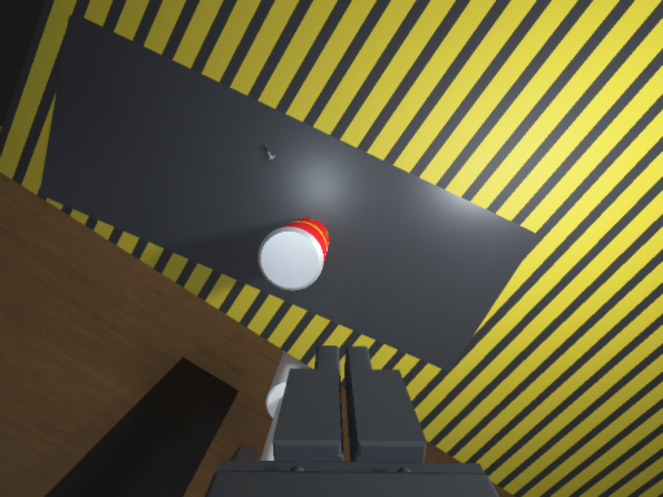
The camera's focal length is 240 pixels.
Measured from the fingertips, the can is 4.7 inches away.
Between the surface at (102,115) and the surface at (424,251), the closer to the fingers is the surface at (424,251).
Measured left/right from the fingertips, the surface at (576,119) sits 12.2 inches right.
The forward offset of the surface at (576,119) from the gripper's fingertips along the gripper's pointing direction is 8.5 inches.
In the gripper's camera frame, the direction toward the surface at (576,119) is up.
